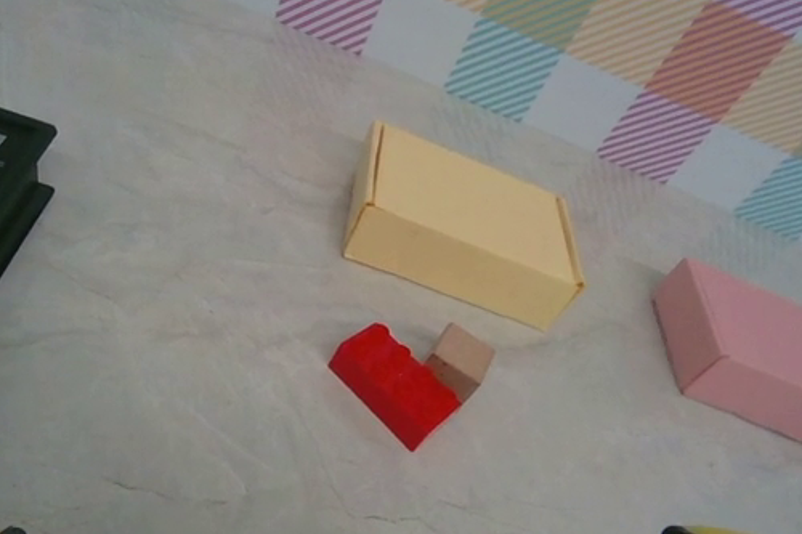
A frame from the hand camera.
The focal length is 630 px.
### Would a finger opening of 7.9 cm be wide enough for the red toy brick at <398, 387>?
yes

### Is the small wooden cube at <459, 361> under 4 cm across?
yes

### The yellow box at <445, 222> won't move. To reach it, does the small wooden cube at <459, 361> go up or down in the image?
up

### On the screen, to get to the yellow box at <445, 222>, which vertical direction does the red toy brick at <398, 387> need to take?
up

